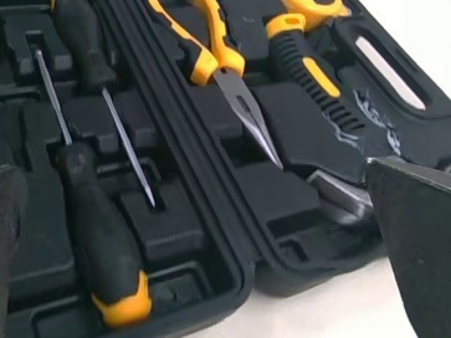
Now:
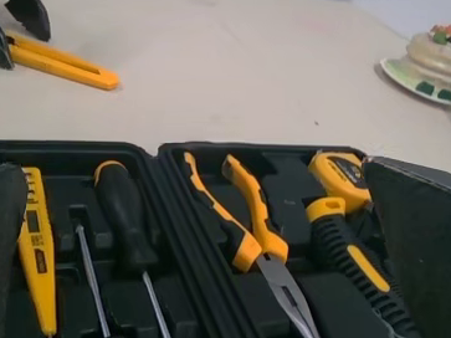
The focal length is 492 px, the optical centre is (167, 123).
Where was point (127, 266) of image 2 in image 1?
[86, 85]
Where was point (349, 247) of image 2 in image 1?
[305, 59]
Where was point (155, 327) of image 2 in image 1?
[115, 135]
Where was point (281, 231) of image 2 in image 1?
[239, 47]
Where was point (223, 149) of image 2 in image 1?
out of view
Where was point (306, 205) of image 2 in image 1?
[265, 22]
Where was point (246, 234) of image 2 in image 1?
[203, 50]
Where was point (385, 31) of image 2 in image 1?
out of view
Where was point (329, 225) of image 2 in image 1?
[287, 40]
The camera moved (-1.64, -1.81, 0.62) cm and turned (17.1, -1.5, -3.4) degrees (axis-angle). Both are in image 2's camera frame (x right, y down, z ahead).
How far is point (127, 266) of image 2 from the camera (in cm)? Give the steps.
Same point in image 1: (86, 85)
Lens distortion: small
With the camera's turn undone = (86, 85) rotated by (-17.1, 1.5, 3.4) degrees = (96, 229)
Disparity in y = 229 − 266 = -37 px
Pixels from centre = 229 − 123 = 106 px
Depth = (focal length × move down − pixels from centre × move ahead) / disparity = (492 × (-1.81) − 106 × 0.62) / (-37) = (-890.52 − 65.72) / (-37) = -956.24 / (-37) = 25.8 cm
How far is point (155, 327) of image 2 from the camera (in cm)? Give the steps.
Same point in image 1: (115, 135)
Lens distortion: small
With the camera's turn undone = (115, 135) rotated by (-17.1, 1.5, 3.4) degrees = (120, 284)
Disparity in y = 284 − 327 = -43 px
Pixels from centre = 284 − 123 = 161 px
Depth = (focal length × move down − pixels from centre × move ahead) / disparity = (492 × (-1.81) − 161 × 0.62) / (-43) = (-890.52 − 99.82) / (-43) = -990.34 / (-43) = 23.0 cm
